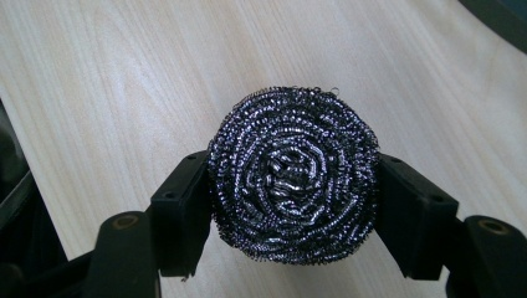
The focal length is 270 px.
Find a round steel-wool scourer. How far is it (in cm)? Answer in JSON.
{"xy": [293, 160], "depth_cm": 6.9}
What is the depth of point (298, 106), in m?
0.071
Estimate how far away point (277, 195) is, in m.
0.068
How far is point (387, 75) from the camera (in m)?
0.141
